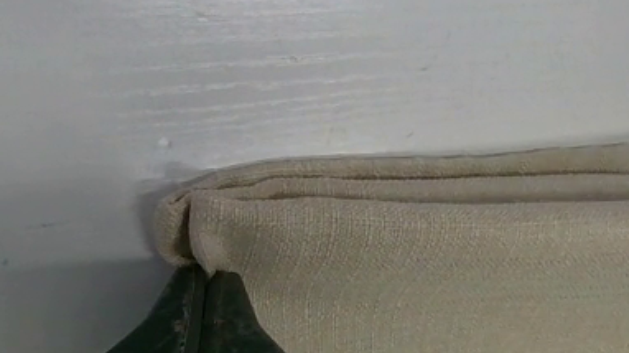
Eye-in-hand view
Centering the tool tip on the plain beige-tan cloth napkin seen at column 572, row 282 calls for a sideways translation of 102 mm to the right.
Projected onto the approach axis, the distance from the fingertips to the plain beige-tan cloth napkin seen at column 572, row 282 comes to 17 mm.
